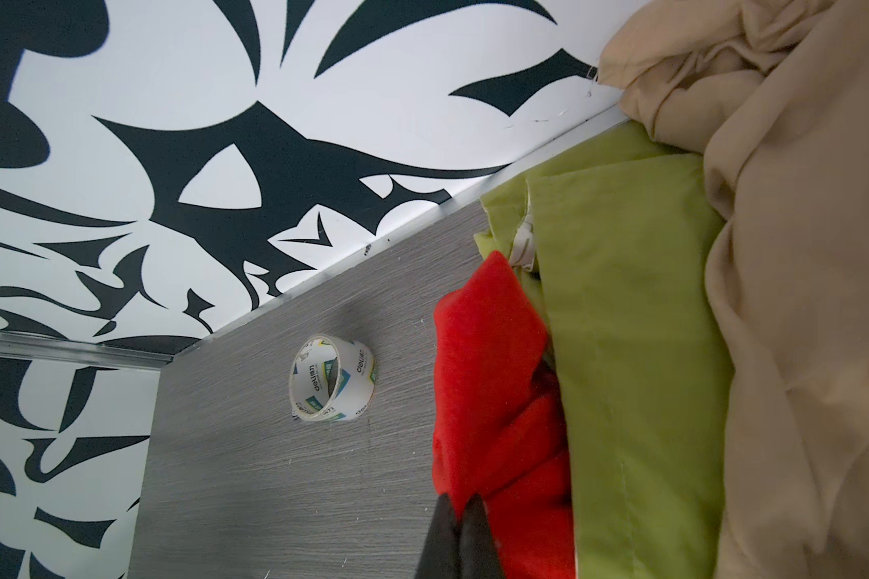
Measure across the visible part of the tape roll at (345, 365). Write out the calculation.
Physical size: about 10.1 cm
Opposite edges: (289, 377), (376, 377)
Apparent size = 376 - 289 = 87 px
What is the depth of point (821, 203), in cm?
14.3
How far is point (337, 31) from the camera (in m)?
0.25
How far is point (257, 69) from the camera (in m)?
0.27
